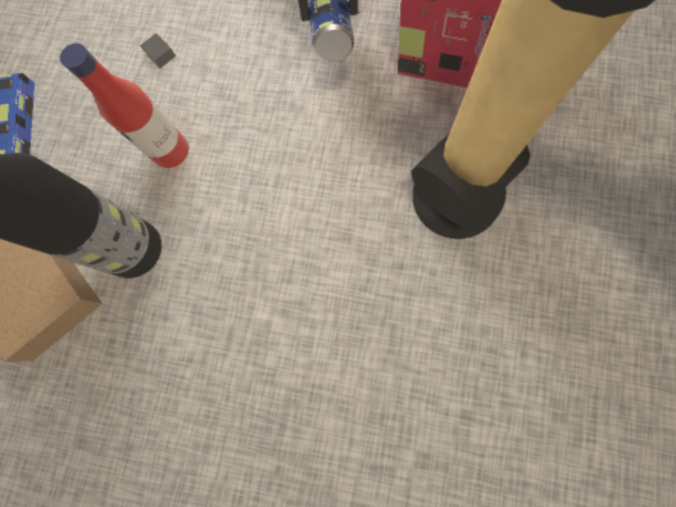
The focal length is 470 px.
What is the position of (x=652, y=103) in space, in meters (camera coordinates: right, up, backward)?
(0.460, 0.220, -0.666)

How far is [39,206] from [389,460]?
48.7 centimetres

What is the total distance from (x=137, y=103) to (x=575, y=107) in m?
0.606

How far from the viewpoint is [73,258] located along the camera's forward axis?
0.554 metres

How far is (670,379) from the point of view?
58.4cm

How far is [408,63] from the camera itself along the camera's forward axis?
683 mm

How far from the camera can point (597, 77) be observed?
2.242ft

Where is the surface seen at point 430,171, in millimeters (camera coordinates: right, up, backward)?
(104, 92, -520)

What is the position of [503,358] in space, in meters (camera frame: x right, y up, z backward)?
(0.217, -0.137, -0.609)

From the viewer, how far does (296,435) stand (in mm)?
614

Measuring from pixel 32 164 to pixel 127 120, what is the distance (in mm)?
149

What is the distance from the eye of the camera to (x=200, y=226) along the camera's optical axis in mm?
692

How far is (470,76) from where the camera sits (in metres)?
0.671

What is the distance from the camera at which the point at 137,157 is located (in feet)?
2.385

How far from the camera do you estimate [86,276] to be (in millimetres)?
691

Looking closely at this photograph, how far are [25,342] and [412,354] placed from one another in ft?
1.664

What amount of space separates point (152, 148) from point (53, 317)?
0.259m
